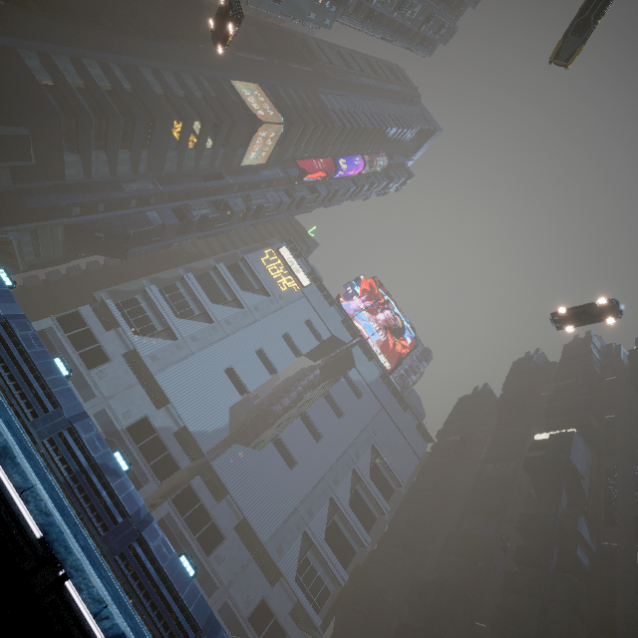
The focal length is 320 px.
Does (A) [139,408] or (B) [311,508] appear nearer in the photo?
(A) [139,408]

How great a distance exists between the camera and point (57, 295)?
5331cm

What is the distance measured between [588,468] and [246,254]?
61116mm

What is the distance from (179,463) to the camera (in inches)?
1531

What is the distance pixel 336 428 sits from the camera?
52.9 metres

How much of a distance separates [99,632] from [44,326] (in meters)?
43.3

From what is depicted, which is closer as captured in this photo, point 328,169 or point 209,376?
point 209,376

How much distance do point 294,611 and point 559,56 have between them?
63117 mm

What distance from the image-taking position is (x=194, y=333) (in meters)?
46.9

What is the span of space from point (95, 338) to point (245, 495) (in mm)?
27602

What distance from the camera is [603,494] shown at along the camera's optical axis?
135 ft

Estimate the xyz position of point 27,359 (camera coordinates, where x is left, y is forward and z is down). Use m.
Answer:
(13.91, 15.22, 1.93)

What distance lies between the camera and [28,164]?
32969mm

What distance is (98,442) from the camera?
15.6m

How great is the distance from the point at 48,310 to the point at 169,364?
82.2ft

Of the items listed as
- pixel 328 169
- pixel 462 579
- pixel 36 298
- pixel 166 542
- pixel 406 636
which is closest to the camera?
pixel 166 542

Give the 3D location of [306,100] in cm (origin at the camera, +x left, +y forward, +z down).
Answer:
(237, 6056, -4154)

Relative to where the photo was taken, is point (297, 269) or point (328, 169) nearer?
point (297, 269)

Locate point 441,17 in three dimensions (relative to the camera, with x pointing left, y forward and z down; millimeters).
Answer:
(-19739, 51562, -48743)

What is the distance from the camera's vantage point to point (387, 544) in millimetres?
52344

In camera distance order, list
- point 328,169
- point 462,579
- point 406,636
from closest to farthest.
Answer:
point 406,636 → point 462,579 → point 328,169

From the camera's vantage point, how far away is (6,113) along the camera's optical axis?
28.6 m

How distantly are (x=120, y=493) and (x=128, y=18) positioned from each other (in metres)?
51.1
